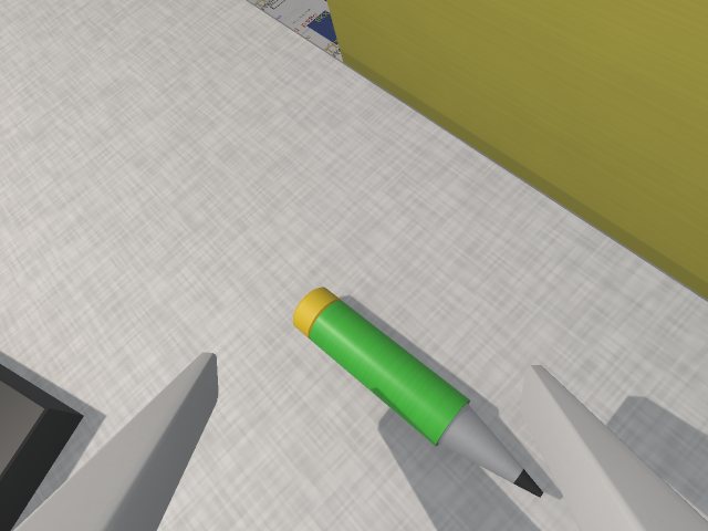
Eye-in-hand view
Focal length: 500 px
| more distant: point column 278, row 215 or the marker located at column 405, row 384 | point column 278, row 215 |
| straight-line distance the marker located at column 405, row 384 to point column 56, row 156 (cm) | 21.9 |
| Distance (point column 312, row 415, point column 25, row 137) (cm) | 22.3 |
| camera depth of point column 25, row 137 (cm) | 27.1 |
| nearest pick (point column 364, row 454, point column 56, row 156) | point column 364, row 454 |
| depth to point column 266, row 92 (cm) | 25.1 |
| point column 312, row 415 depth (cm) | 18.0 |
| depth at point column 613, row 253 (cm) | 18.4 |
